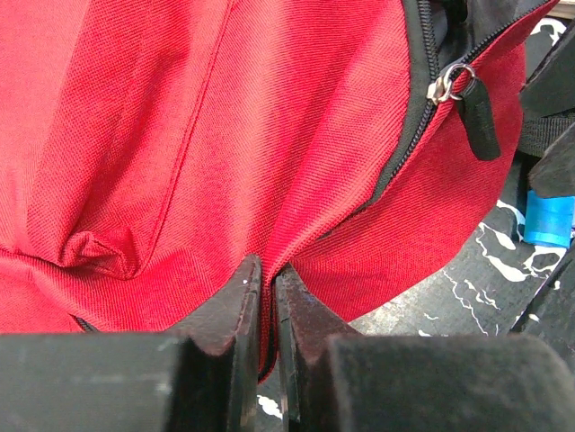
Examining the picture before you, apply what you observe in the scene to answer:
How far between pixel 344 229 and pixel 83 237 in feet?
0.378

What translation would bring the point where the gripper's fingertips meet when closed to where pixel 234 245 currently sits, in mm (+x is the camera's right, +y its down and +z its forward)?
(-15, -6, 19)

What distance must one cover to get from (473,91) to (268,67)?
0.273 feet

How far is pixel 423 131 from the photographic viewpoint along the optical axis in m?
0.138

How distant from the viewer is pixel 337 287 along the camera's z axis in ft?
0.560

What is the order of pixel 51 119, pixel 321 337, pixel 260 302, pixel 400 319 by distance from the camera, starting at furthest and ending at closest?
pixel 400 319 → pixel 51 119 → pixel 260 302 → pixel 321 337

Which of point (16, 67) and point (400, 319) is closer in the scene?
point (16, 67)

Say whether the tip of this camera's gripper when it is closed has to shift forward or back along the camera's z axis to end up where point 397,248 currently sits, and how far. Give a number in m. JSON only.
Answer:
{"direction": "forward", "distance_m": 0.027}

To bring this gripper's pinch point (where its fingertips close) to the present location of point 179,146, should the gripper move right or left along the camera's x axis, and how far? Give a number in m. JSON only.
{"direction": "left", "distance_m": 0.045}

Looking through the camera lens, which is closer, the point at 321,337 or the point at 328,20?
the point at 321,337

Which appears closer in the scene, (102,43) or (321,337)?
(321,337)

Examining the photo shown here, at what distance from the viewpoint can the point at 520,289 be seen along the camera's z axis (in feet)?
0.822

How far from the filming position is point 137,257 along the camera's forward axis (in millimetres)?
182

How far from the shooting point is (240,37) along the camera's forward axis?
0.180 m

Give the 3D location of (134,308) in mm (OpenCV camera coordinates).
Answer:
(-68, 41, 168)

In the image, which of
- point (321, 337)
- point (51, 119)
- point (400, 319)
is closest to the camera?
point (321, 337)

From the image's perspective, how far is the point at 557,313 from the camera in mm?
251

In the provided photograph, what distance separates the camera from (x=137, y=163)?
0.607 feet

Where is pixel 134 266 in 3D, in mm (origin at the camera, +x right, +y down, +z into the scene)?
(-72, 24, 179)

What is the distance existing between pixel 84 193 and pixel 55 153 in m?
0.021

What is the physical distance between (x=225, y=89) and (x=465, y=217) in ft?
0.430

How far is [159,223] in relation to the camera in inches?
7.21

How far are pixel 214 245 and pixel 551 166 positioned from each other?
130 mm

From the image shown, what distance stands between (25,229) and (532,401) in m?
0.188

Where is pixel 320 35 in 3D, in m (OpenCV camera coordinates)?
(0.014, -0.076, 0.165)

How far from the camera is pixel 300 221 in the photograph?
131 millimetres

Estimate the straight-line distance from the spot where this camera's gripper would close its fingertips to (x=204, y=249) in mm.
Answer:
41
